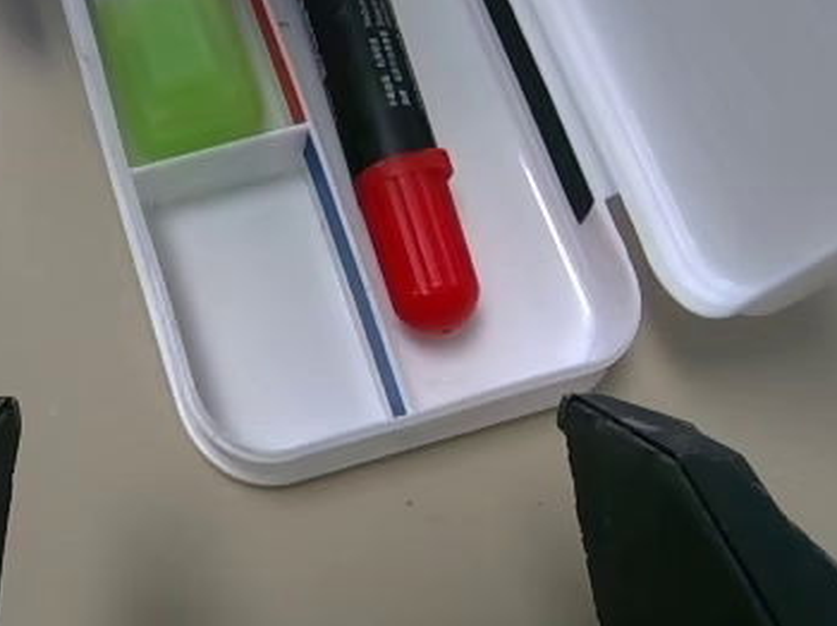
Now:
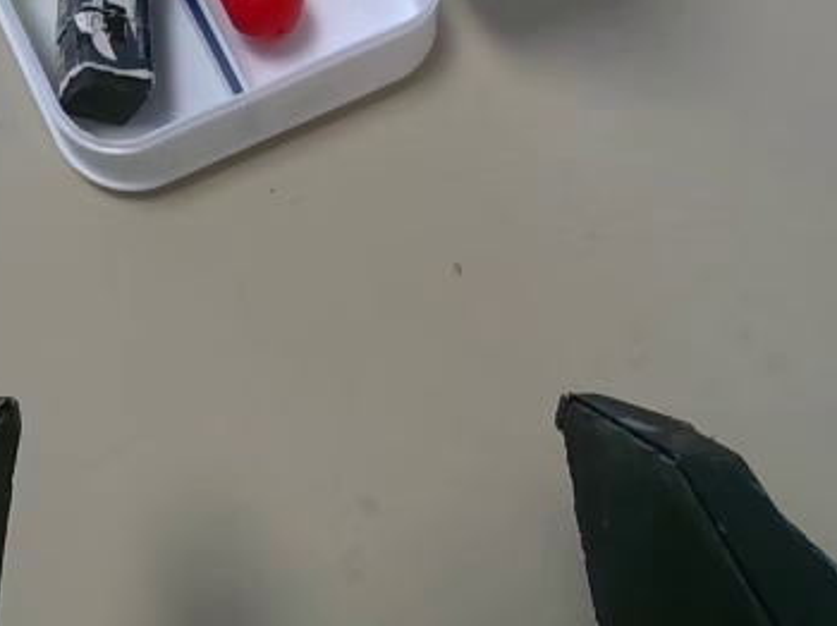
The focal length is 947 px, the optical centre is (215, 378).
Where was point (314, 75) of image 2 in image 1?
[481, 404]
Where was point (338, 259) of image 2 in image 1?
[476, 608]
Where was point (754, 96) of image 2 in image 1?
out of view
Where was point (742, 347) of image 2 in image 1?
out of view
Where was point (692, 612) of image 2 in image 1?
on the gripper
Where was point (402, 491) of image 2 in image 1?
out of view
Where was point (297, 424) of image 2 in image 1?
out of view
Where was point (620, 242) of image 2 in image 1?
out of view
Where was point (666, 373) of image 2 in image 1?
out of view
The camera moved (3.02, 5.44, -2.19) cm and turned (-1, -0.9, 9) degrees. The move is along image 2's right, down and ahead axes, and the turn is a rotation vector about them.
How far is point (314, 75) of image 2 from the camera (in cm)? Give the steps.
Match in image 1: (481, 404)
Lens distortion: small
Corrected for the turn = (481, 404) rotated by (1, 0.9, -9) degrees = (497, 344)
Disparity in y = 344 - 75 = 269 px
Pixels from centre = 344 - 378 = -34 px
Depth = (focal length × move down - pixels from centre × move ahead) / disparity = (947 × 5.44 - (-34) × (-2.19)) / 269 = (5151.68 - 74.46) / 269 = 5077.22 / 269 = 18.9 cm
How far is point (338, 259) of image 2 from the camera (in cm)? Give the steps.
Match in image 1: (476, 608)
Lens distortion: small
Corrected for the turn = (476, 608) rotated by (1, 0.9, -9) degrees = (523, 547)
Disparity in y = 547 - 259 = 288 px
Pixels from centre = 547 - 378 = 169 px
Depth = (focal length × move down - pixels from centre × move ahead) / disparity = (947 × 5.44 - 169 × (-2.19)) / 288 = (5151.68 - (-370.11)) / 288 = 5521.79 / 288 = 19.2 cm
